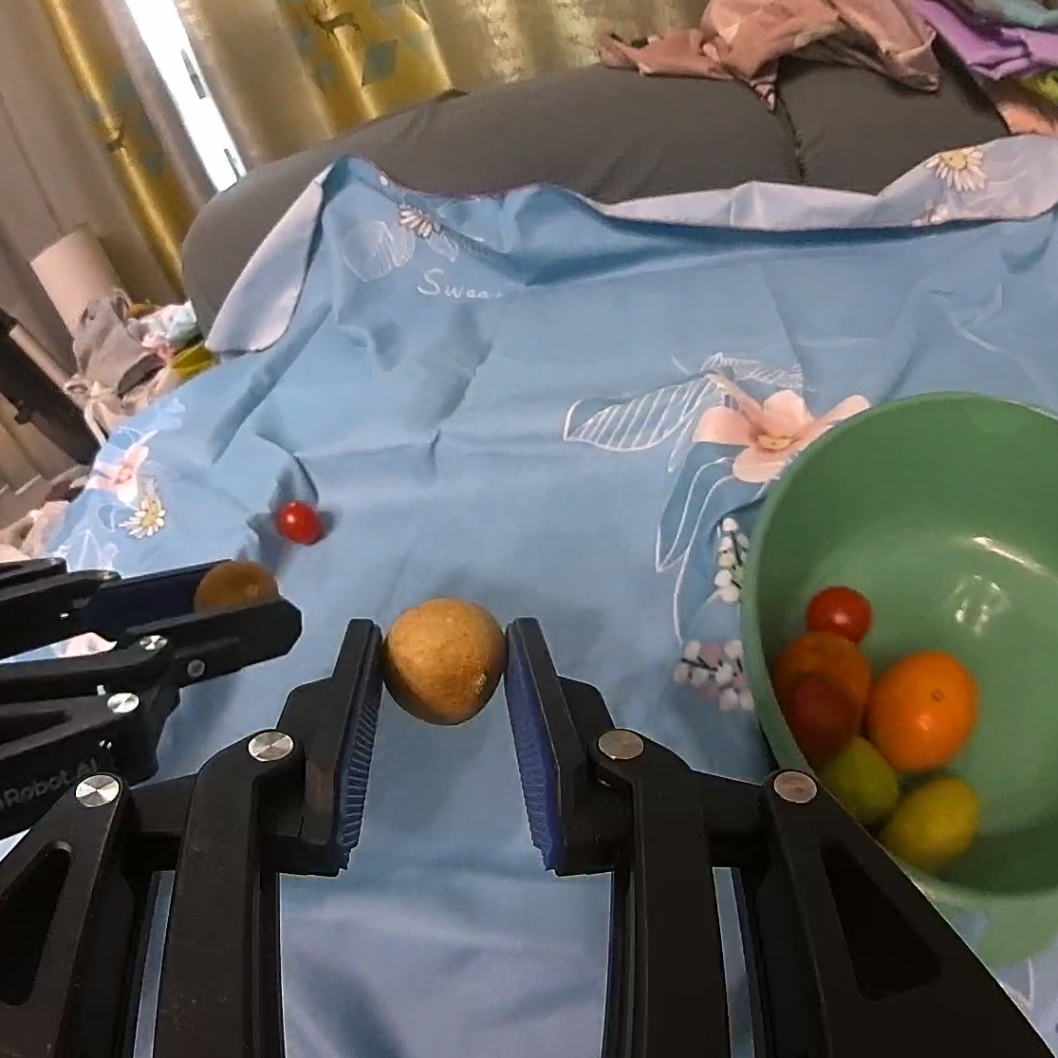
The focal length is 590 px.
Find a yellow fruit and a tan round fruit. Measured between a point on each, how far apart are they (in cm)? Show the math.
Yellow fruit: pixel (860, 778), depth ≈ 13.9 cm
Tan round fruit: pixel (443, 654), depth ≈ 10.8 cm
Difference in the image plane ≈ 15.3 cm
Depth difference = 13.9 - 10.8 = 3.1 cm
Straight-line distance = √(difference in the image plane² + depth difference²) = √(15.3² + 3.1²) = 15.6 cm
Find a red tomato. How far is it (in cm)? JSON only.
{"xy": [838, 611], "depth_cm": 19.5}
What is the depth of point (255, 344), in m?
0.70
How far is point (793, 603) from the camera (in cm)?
20.6
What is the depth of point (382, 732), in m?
0.26
